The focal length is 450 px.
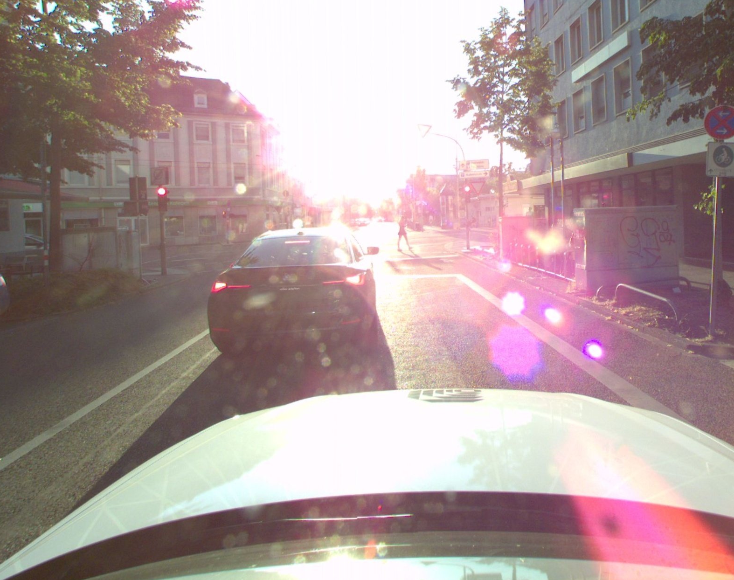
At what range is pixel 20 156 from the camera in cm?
1133

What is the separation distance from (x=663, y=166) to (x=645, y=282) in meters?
6.32

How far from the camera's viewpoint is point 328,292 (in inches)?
196

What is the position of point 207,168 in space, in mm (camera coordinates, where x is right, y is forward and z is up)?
(-13530, 40977, 10629)

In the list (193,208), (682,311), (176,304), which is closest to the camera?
(682,311)

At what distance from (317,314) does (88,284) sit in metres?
8.19

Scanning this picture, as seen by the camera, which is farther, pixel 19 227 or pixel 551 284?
pixel 19 227

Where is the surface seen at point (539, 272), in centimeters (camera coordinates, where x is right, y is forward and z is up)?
(462, 1149, 44)

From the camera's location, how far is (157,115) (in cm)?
1090

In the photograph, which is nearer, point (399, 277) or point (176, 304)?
point (176, 304)

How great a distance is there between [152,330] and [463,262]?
10.7 m

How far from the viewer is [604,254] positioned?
8258 mm

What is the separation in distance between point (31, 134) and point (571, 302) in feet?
40.9

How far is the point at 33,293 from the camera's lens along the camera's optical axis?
1015 cm

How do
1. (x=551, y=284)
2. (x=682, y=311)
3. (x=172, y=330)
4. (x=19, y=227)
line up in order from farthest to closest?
(x=19, y=227), (x=551, y=284), (x=172, y=330), (x=682, y=311)

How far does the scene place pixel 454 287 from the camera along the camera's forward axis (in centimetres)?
1005

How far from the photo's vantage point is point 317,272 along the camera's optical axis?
4910 millimetres

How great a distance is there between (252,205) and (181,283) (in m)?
29.4

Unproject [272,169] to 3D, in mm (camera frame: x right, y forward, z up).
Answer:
(-9406, 47207, 12316)

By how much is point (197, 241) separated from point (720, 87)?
41.0 m

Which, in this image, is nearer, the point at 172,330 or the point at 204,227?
the point at 172,330

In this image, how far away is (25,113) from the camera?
1098 cm

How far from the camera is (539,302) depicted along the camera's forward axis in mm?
7914
